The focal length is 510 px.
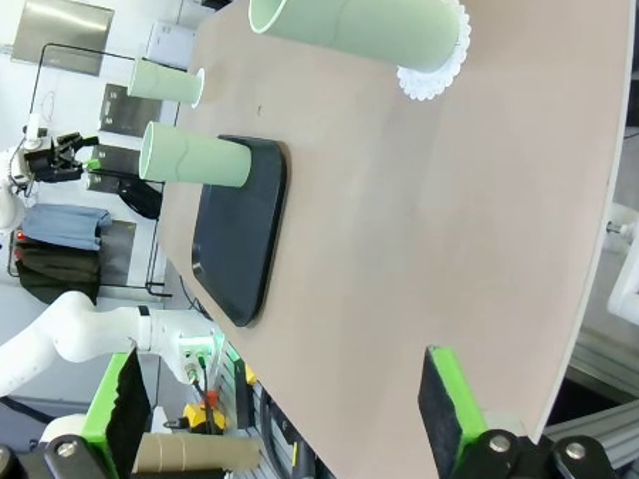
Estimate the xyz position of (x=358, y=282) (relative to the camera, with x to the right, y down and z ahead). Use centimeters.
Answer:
(3.8, 4.1, 49.5)

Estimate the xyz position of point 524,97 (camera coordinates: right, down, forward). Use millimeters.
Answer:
(148, -99, 340)

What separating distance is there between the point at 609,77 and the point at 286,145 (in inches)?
18.16

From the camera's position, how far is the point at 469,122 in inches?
15.31

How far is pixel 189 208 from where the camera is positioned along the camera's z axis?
1.056m

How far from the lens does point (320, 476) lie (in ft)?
2.445

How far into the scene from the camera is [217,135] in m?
0.941

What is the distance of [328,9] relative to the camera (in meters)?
0.341

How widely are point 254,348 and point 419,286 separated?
0.328 meters

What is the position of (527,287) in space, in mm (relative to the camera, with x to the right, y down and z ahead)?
(139, 33, 325)

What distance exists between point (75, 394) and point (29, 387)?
465mm

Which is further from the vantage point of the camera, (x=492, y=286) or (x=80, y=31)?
(x=80, y=31)

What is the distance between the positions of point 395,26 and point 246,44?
57.9 centimetres

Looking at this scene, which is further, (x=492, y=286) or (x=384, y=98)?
(x=384, y=98)

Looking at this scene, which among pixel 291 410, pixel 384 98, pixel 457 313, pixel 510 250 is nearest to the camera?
pixel 510 250

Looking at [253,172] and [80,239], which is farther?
[80,239]

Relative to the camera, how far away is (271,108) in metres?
0.733

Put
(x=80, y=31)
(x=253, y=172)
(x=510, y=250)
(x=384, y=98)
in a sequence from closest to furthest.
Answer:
(x=510, y=250)
(x=384, y=98)
(x=253, y=172)
(x=80, y=31)

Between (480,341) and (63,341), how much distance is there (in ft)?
3.127

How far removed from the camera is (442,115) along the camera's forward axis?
41.7 cm

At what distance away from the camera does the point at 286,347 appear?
60.7cm

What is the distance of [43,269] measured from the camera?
13.026ft

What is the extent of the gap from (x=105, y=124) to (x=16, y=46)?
108.4 centimetres
